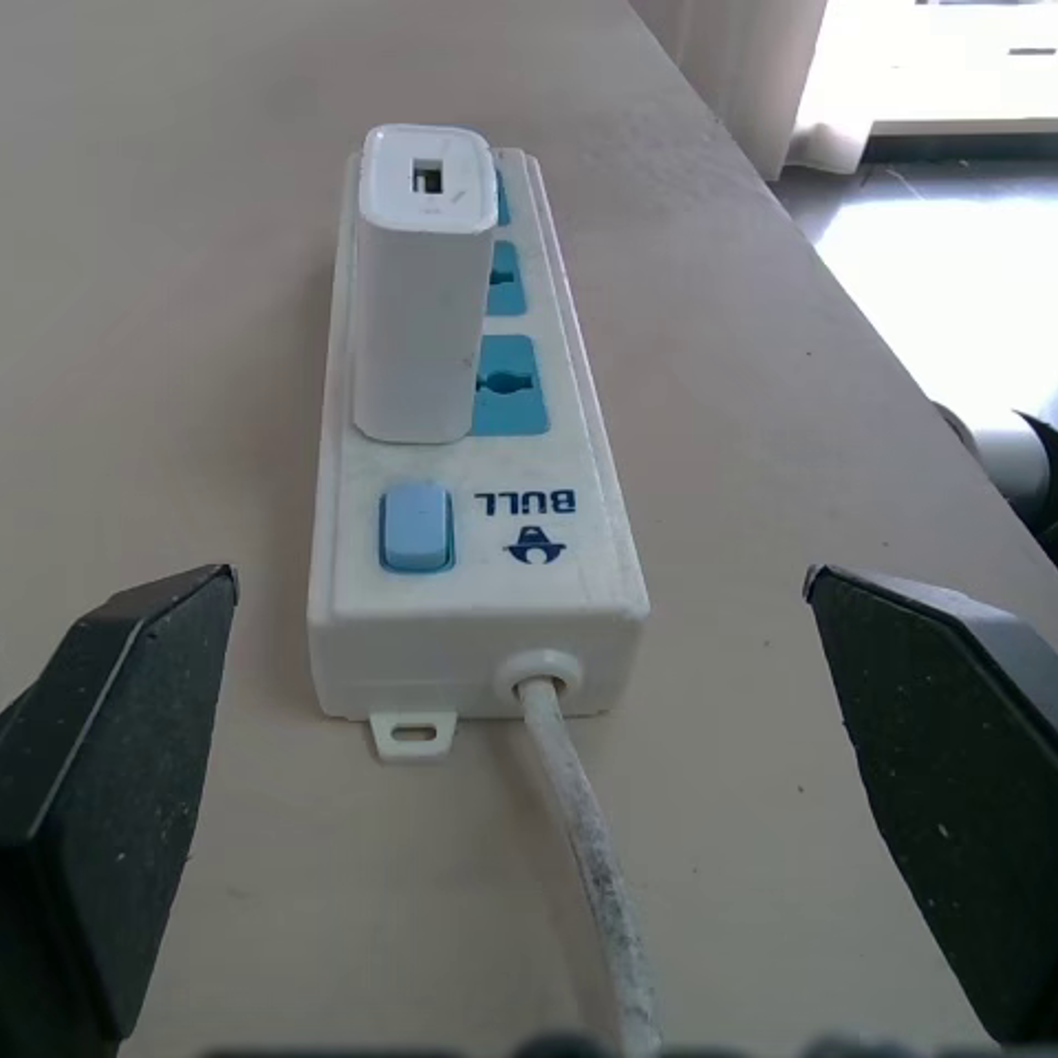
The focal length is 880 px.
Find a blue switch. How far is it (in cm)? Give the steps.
Location: (413, 530)
Edges: (380, 527), (452, 527)
Size in the image = 452 - 380 = 72 px
Physical size: about 1.3 cm
Depth = focal length * physical size / size in the image = 880 * 1.3 / 72 = 15.9 cm
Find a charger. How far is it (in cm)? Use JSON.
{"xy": [422, 283], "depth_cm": 14.3}
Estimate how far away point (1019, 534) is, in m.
0.208
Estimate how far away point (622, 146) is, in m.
0.338
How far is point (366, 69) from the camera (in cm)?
37.7
